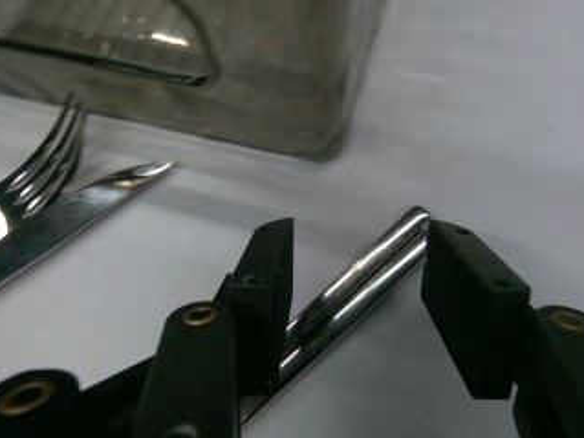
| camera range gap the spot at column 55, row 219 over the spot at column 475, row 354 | 0.07 meters |
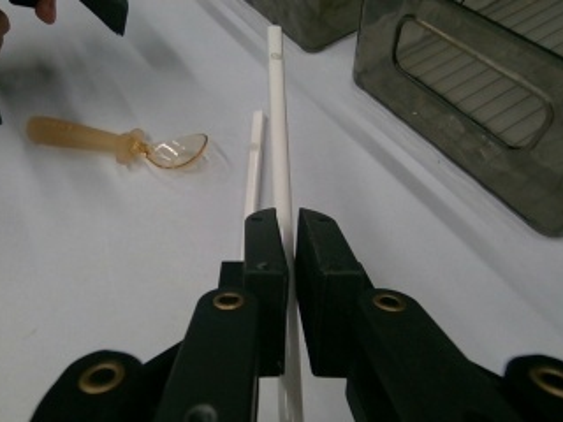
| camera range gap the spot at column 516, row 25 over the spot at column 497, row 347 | 0.11 meters |
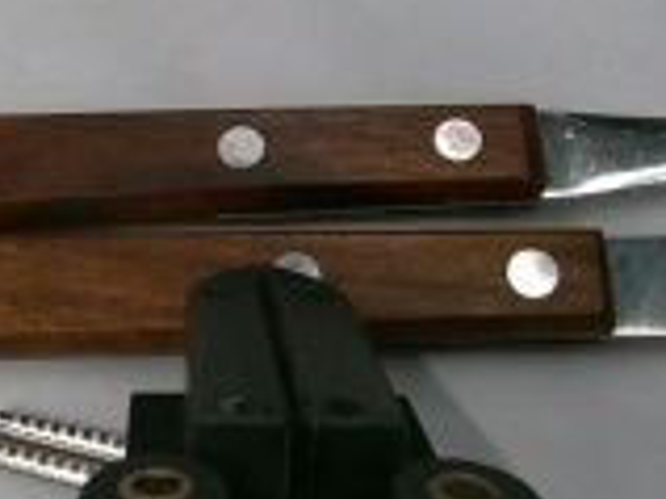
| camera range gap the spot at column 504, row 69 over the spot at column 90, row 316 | 0.03 meters |
